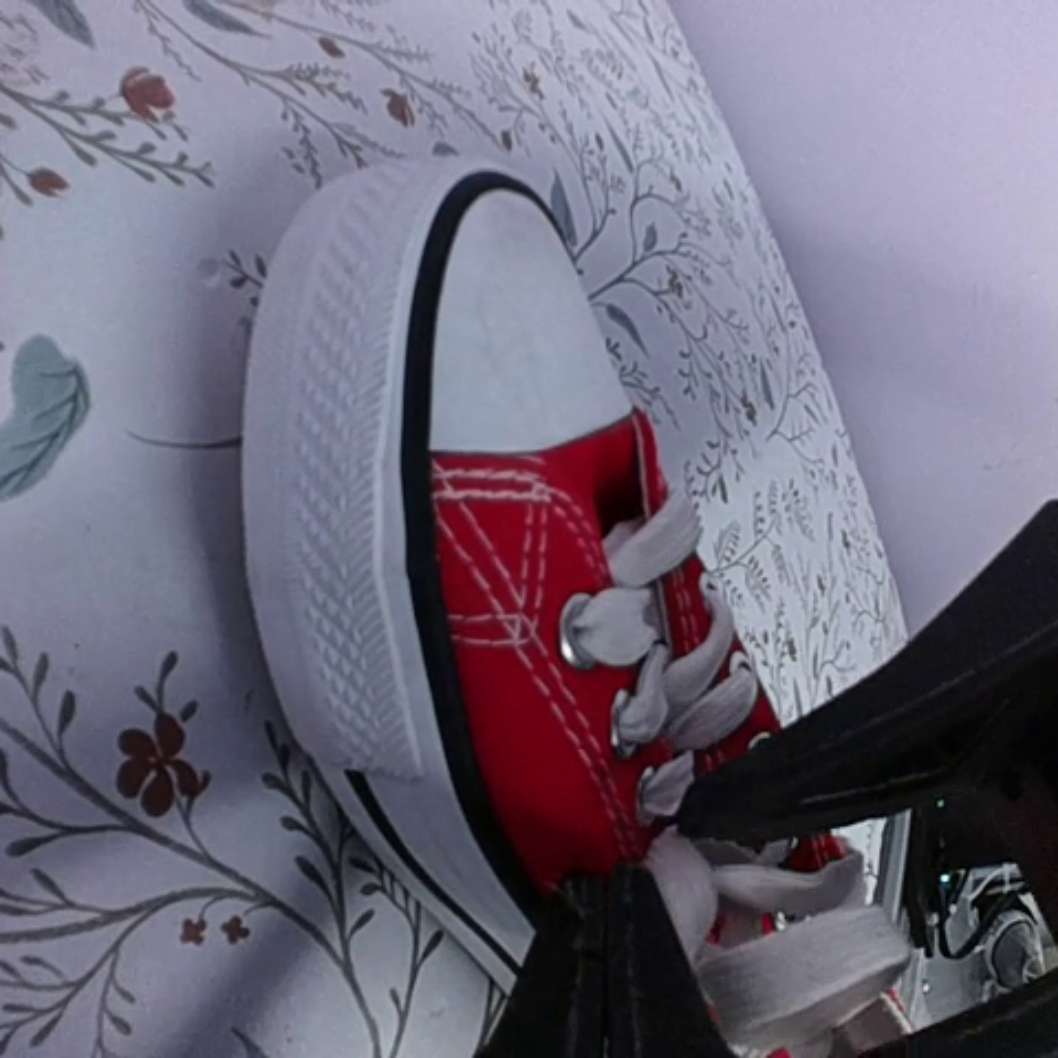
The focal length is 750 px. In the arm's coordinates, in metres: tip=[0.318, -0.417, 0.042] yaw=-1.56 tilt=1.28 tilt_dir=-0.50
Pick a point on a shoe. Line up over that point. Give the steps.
Shoe: pixel (510, 666)
Going straight down, the gripper lands at: (491, 898)
Error right in the image ≈ -0.027 m, after correcting for the viewing angle (in raw pixels, the point is right of the landing spot)
Error up in the image ≈ 0.026 m
Image right, in the arm's axes = (cos(yaw), sin(yaw)) = (cos(-1.56), sin(-1.56)) = (0.011, -1.000)
Image up, in the arm's axes = (-sin(yaw), cos(yaw)) = (1.000, 0.011)
Move = error right · image right + error up · image up = -0.027 · (0.011, -1.000) + 0.026 · (1.000, 0.011) = (0.026, 0.027) m
Target = tip + move = (0.318, -0.417) + (0.026, 0.027) = (0.344, -0.390) m
Length of the move = √(0.026² + 0.027²) = 0.037 m
Already lined up (within 0.02 m)? 0.037 ≥ 0.02, so no
